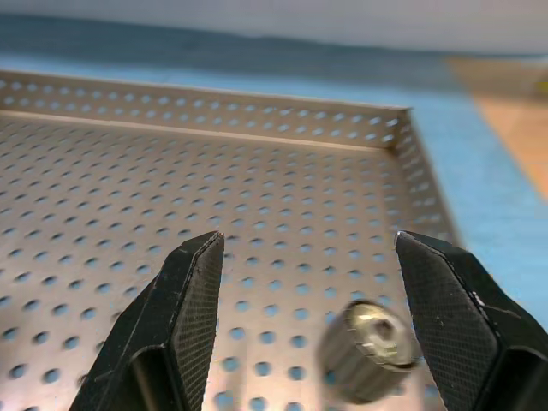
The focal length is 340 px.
Which would the camera see as farther away: the point at (39, 185) or the roller at (370, 349)? -> point at (39, 185)
Farther one, the point at (317, 134) or the point at (388, 296)? -> point at (317, 134)
the depth at the point at (230, 130)? (in centimetres) Leave out the unit. -> 30.5
Give the depth of the point at (343, 339) relative to the camera. (in centimetres) Leave out the unit. -> 14.5
